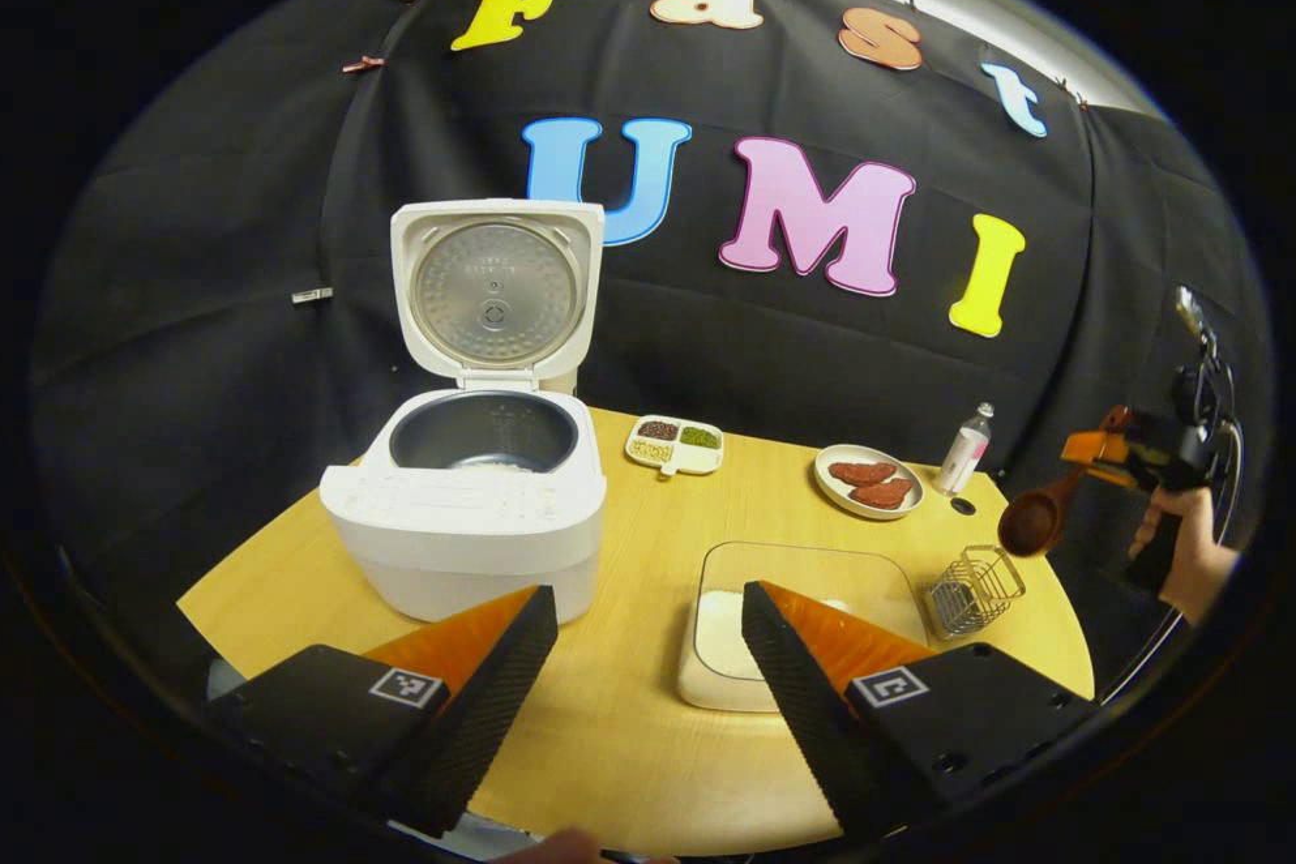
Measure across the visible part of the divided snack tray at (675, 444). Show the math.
Physical size ≈ 16.0 cm
Edges: (627, 438), (722, 458)
Apparent size = √((722 − 627)² + (458 − 438)²) = 97 px
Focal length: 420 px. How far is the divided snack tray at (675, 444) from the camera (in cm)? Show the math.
Distance = focal length × physical size ÷ apparent size = 420 × 16.0 ÷ 97 = 69.3 cm
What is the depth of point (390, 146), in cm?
64.1
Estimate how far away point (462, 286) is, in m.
0.427
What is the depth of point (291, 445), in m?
0.705
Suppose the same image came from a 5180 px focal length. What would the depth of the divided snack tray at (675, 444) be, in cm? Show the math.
Distance = focal length × physical size ÷ apparent size = 5180 × 16.0 ÷ 97 = 854.4 cm
